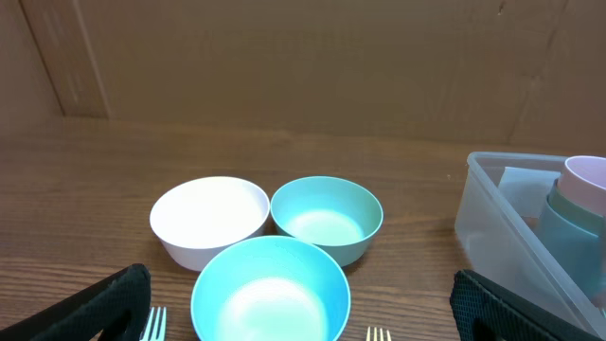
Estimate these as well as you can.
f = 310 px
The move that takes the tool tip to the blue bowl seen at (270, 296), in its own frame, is 3.0 cm left, 15.1 cm down and 12.8 cm forward.
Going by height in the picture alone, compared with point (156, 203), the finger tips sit lower.
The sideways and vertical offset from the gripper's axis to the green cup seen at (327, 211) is 2.9 cm right and 14.3 cm down.
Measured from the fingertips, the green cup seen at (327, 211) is 29.3 cm away.
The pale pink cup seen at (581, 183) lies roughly 27.1 cm from the fingertips.
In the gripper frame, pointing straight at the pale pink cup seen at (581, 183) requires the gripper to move down.
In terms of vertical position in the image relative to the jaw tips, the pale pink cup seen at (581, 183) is further up.
